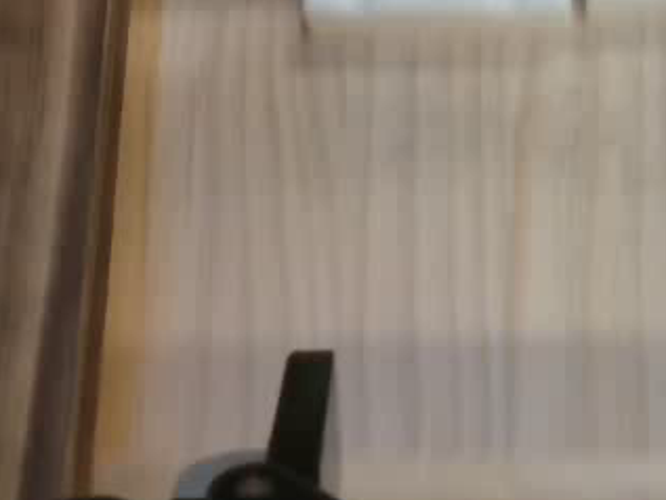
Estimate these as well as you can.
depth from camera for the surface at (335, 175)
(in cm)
Around 49.3 centimetres.
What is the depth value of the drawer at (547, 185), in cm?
Around 47.3 centimetres.
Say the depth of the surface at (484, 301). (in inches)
Around 18.5 inches.
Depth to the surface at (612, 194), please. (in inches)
Around 18.4 inches.
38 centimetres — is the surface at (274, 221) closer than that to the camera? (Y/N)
N.
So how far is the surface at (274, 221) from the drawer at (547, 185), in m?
Around 0.106 metres.
